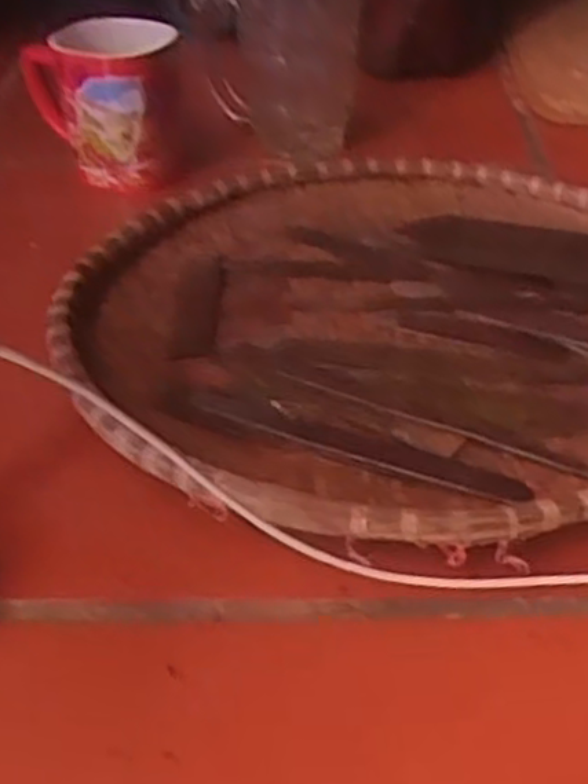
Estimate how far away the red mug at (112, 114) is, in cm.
67.4
